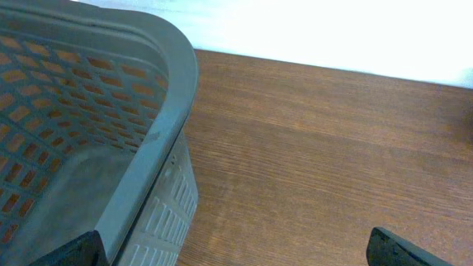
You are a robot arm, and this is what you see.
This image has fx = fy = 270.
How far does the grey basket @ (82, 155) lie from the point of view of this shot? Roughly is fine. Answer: around 45 centimetres
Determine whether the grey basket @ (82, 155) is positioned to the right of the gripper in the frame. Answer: no
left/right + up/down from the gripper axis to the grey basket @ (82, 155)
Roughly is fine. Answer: left by 26 centimetres, down by 14 centimetres
